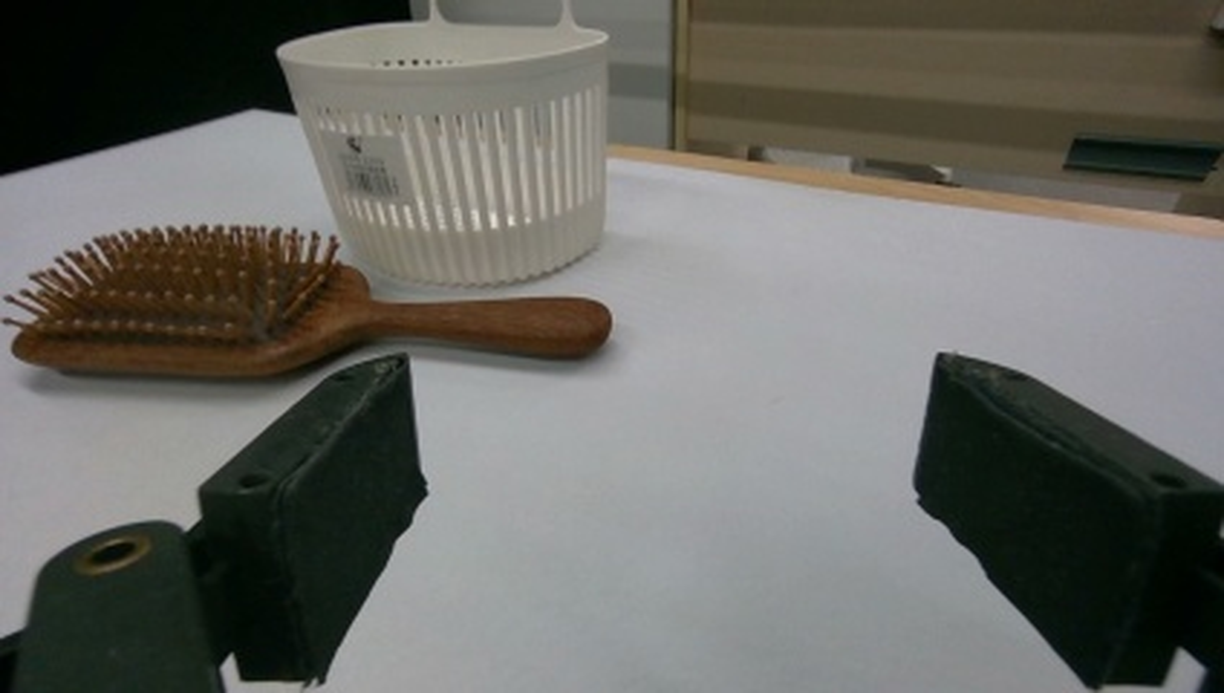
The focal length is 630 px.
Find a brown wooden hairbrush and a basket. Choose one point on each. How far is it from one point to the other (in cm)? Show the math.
Brown wooden hairbrush: at (232, 301), depth ≈ 24.4 cm
Basket: at (451, 111), depth ≈ 24.9 cm
Difference in the image plane ≈ 11.4 cm
Depth difference = 24.9 - 24.4 = 0.5 cm
Straight-line distance = √(difference in the image plane² + depth difference²) = √(11.4² + 0.5²) = 11.4 cm
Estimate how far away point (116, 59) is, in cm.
73.8
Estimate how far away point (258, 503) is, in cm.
6.1
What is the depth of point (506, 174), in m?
0.272
